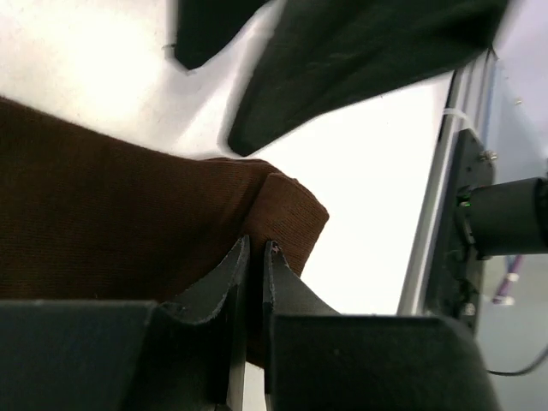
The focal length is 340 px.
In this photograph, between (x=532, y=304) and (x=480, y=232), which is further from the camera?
(x=532, y=304)

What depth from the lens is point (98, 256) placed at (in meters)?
0.126

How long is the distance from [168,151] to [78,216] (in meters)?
0.049

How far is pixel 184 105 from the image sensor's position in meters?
0.163

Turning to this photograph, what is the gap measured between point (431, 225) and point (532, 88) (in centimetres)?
35.4

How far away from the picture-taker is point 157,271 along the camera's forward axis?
0.452 feet

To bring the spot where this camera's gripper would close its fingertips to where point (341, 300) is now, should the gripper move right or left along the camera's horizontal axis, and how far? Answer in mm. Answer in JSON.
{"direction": "right", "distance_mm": 48}

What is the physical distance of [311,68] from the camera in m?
0.079

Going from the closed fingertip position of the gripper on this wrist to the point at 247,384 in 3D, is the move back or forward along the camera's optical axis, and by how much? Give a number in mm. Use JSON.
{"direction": "back", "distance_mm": 63}

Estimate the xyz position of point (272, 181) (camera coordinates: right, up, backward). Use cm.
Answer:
(0.0, 1.2, -15.6)

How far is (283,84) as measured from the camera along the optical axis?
0.261ft

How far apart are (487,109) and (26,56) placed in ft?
1.506

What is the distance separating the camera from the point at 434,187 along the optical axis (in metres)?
0.302

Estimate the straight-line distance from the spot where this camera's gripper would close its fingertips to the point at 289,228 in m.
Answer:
0.017

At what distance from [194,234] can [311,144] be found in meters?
0.101

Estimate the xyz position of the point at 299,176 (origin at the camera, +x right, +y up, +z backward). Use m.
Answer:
(0.016, 0.019, -0.202)

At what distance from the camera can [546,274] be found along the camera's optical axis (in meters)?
0.449

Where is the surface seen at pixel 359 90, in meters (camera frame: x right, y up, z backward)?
(0.025, 0.034, -0.097)

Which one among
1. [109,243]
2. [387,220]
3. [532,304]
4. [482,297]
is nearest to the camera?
[109,243]

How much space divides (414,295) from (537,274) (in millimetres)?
289

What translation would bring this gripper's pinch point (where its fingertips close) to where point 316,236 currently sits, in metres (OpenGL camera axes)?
(0.027, 0.003, -0.016)

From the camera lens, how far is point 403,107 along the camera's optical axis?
0.291 meters

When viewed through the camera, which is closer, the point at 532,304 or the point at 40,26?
the point at 40,26

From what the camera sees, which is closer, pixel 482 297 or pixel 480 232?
pixel 480 232

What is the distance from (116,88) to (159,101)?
0.75 inches

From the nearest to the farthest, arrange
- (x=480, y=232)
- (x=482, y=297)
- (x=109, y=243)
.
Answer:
(x=109, y=243) < (x=480, y=232) < (x=482, y=297)

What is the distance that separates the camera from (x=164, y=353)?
0.121 ft
